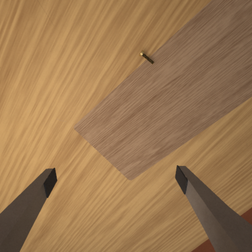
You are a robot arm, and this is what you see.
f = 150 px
depth of the bolt at pixel (146, 57): 280 mm
point (3, 117) depth from viewpoint: 320 mm
less depth (point (162, 215) vs point (145, 62)): point (145, 62)
point (179, 126) depth from viewpoint: 342 mm
distance point (162, 215) to the bolt at pixel (146, 57): 426 mm
farther target (point (120, 243), point (183, 127)): point (120, 243)
sensor-to-point (235, 76) distance: 307 mm
